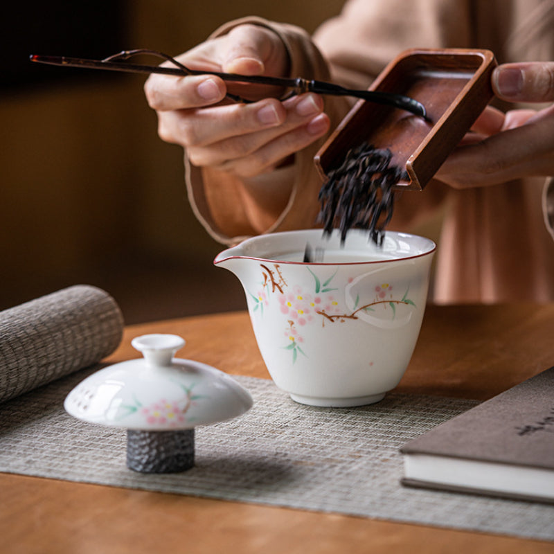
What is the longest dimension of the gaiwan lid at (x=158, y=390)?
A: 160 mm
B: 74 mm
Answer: B
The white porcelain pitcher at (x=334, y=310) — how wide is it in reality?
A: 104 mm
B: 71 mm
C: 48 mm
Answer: A
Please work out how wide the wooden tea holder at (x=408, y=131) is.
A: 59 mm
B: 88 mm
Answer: A
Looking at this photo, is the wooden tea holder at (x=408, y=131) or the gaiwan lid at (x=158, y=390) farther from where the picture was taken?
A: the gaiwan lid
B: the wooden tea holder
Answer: B
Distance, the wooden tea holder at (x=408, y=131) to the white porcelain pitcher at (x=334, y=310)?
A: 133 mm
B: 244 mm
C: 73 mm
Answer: A
